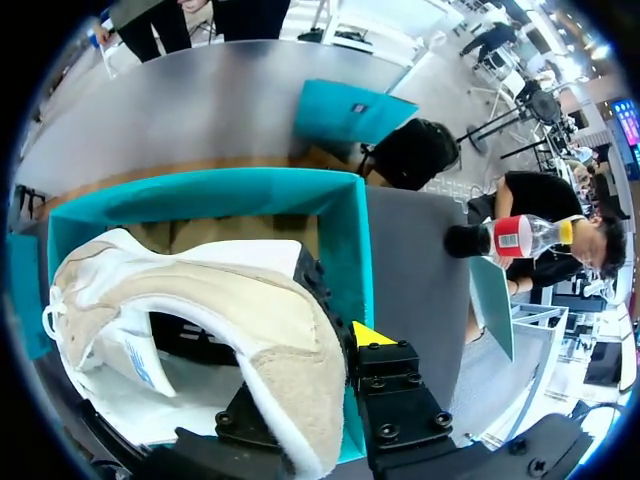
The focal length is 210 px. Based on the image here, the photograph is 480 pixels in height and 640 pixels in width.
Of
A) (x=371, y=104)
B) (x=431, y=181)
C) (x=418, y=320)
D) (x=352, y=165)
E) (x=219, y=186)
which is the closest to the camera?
(x=219, y=186)

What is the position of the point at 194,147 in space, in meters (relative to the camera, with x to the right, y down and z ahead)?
(-0.609, -0.428, 0.692)

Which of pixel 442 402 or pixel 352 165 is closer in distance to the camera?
pixel 442 402

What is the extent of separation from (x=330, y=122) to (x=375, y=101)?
21.2 centimetres

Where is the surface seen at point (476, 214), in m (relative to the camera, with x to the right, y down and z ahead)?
(0.579, -0.128, 0.712)

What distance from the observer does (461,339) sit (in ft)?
1.205

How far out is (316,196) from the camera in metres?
0.204

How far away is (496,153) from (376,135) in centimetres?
203.5

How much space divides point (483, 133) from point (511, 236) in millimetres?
2348

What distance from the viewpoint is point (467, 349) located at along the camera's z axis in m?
1.371

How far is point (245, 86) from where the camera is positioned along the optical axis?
1.487 ft

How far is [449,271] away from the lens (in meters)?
0.359

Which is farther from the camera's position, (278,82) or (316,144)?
(316,144)

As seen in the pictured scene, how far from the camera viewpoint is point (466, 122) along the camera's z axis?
163.7 centimetres

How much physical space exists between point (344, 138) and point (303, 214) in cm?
77.1

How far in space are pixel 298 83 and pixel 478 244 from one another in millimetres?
646

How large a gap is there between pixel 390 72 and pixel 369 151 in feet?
2.255

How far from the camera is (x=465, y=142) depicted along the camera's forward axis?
1.585 metres

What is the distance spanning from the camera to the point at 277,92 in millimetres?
527

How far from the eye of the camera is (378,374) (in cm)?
7.4

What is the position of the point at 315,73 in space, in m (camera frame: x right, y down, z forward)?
(-0.057, -0.514, 0.470)

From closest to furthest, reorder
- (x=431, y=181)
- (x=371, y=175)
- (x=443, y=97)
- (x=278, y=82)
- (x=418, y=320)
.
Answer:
(x=418, y=320), (x=278, y=82), (x=371, y=175), (x=431, y=181), (x=443, y=97)
